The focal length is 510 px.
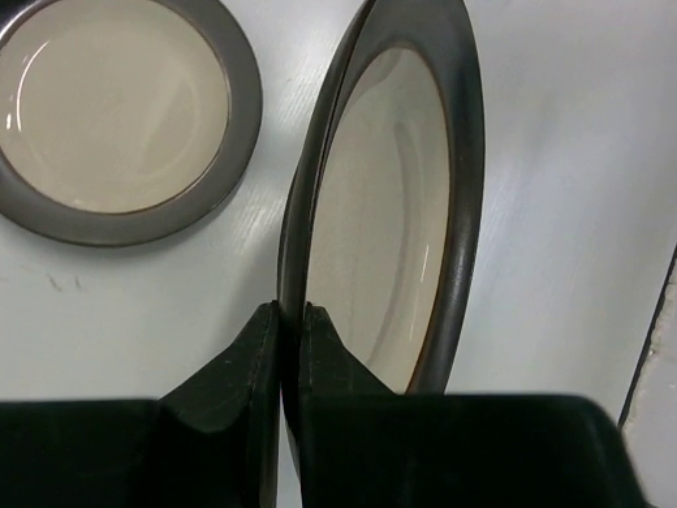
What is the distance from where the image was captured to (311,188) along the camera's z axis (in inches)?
5.09

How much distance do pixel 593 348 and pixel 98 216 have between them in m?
0.425

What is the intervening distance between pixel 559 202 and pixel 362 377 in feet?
1.376

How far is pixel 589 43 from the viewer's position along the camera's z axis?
1.571 feet

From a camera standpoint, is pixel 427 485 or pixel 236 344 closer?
pixel 427 485

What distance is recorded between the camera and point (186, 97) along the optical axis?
398mm

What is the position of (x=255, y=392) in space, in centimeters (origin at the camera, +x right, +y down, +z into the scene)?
(-1.4, 2.3, 8.4)

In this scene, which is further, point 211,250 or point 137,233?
point 211,250

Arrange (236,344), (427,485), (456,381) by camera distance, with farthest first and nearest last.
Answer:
(456,381) > (236,344) > (427,485)

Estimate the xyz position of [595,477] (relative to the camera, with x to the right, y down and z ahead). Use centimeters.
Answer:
(1.6, 1.4, 3.1)

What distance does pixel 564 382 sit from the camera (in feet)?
1.466

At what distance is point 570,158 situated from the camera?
1.526ft

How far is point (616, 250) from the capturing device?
46.7cm

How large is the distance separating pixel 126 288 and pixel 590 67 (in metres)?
0.451

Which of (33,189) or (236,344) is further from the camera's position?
(33,189)

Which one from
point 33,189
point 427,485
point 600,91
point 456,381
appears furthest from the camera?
point 600,91

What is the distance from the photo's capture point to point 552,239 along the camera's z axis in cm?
45.5

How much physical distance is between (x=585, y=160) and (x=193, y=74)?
0.350 metres

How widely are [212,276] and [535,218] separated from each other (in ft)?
0.923

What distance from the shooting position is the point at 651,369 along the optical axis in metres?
0.460

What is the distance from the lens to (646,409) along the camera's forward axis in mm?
456

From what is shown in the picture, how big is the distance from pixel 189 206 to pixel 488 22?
311mm

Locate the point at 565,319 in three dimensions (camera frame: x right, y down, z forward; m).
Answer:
(0.198, 0.058, 0.452)
